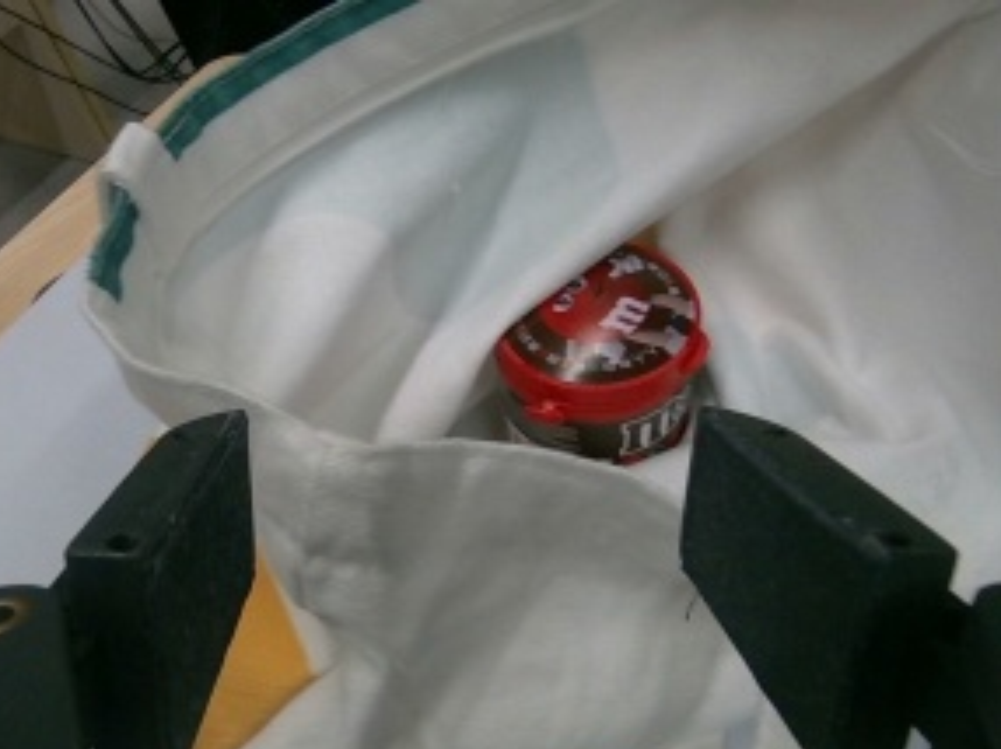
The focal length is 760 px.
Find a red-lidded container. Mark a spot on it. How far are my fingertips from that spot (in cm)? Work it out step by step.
Where the fingertips would meet: at (457, 470), depth ≈ 11.4 cm
Red-lidded container: at (603, 351), depth ≈ 22.6 cm
Forward = object depth - fingertip depth = 22.6 - 11.4 = 11.2 cm
Right of the fingertips ≈ 5.3 cm
Down from the fingertips ≈ -2.8 cm
Distance = √(forward² + right² + down²) = √(11.2² + 5.3² + (-2.8)²) = 12.7 cm
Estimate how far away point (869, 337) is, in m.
0.26
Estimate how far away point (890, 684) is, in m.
0.07
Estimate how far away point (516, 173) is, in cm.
25.7
